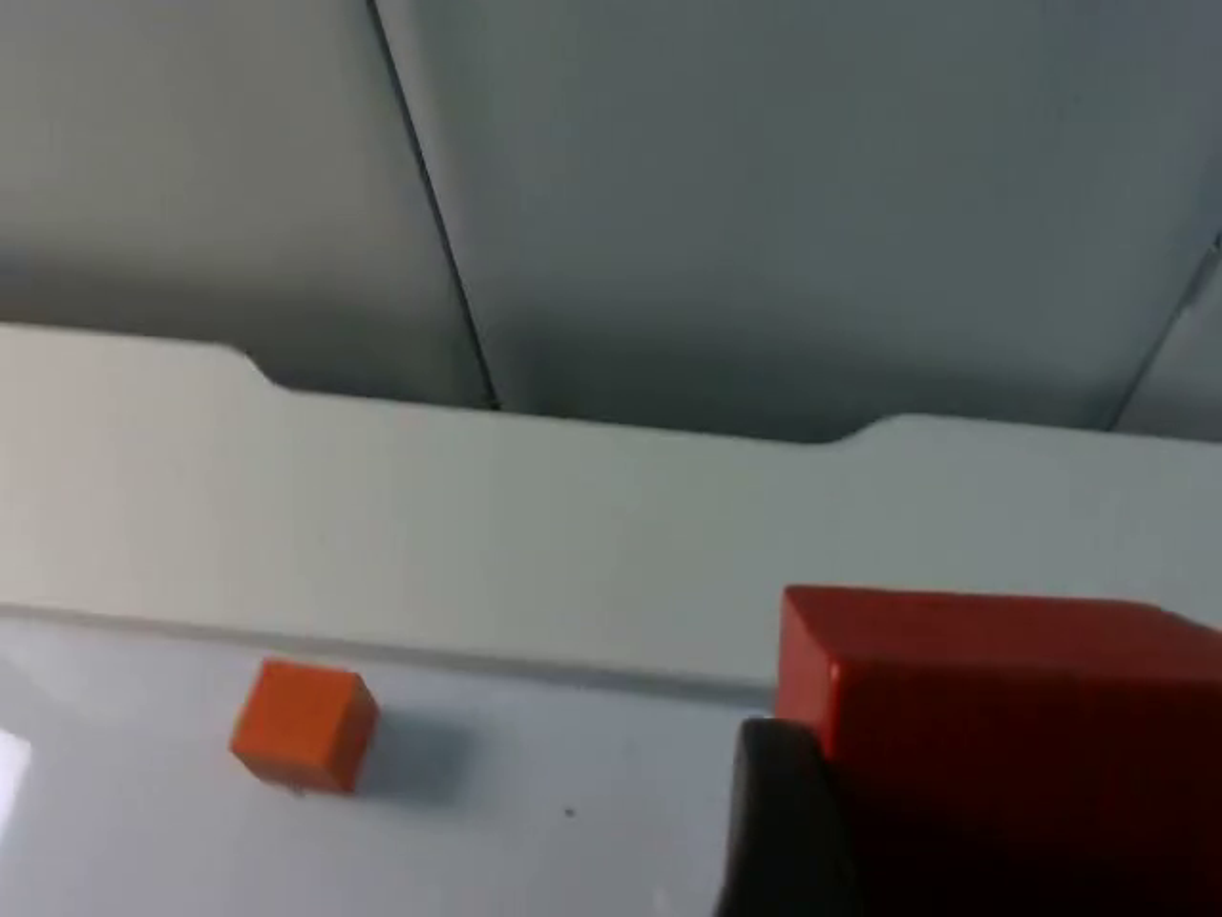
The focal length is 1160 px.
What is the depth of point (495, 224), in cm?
63.8
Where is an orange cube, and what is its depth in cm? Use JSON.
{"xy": [302, 730], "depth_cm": 55.0}
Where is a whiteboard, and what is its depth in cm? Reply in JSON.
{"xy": [531, 797], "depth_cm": 57.8}
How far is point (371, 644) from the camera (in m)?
0.63
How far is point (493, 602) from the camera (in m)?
0.64
